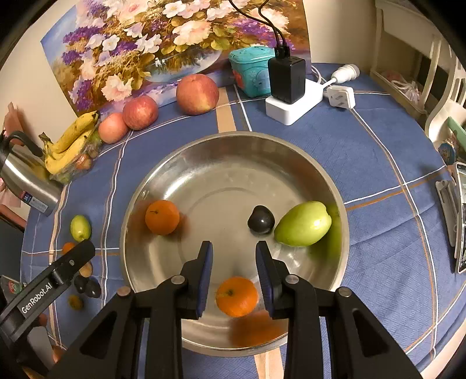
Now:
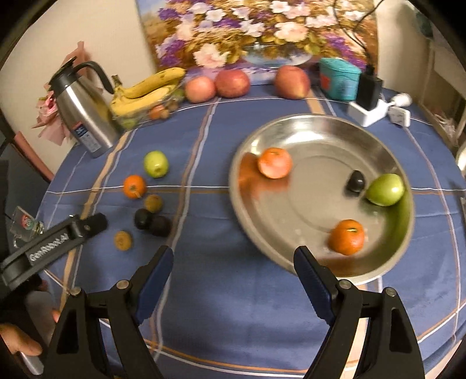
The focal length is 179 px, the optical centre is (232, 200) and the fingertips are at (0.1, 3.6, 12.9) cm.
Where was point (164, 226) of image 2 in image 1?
[95, 290]
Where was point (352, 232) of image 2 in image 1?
[227, 296]
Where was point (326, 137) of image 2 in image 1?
[227, 161]
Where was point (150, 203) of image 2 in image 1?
[82, 269]
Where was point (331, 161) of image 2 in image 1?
[234, 193]
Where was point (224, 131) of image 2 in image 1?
[132, 177]
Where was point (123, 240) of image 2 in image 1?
[74, 302]
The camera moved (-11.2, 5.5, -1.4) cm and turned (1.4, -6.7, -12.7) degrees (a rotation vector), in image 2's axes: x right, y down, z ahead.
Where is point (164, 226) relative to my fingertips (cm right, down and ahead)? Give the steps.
Same point in image 1: (95, 290)
Lens distortion: too large to triangulate
Depth ~ 20.0 cm
Right of the camera ~ -8.0 cm
Down from the camera ~ 3.1 cm
Offset = (right, down, depth) - fingertips = (-8.0, 3.1, 20.0) - (0.1, 3.6, 12.9) = (-8.1, -0.5, 7.1) cm
Is that point where the fingertips would close? no
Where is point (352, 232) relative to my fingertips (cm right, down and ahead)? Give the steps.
Same point in image 1: (227, 296)
Lens distortion: too large to triangulate
Depth ~ 13.8 cm
Right of the camera ~ 11.2 cm
Down from the camera ~ 3.0 cm
Offset = (right, down, depth) - fingertips = (11.2, 3.0, 13.8) - (0.1, 3.6, 12.9) = (11.1, -0.6, 0.9) cm
Is that point where the fingertips would close? no
